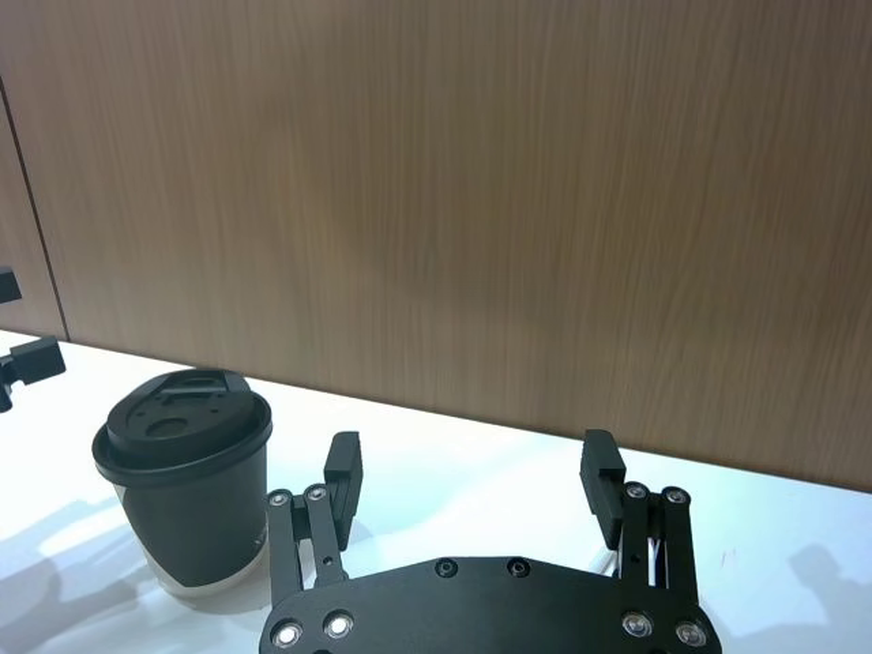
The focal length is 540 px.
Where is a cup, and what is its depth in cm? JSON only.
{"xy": [184, 477], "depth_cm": 25.1}
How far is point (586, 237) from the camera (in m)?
0.39
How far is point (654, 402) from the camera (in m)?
0.42
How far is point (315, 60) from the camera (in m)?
0.41
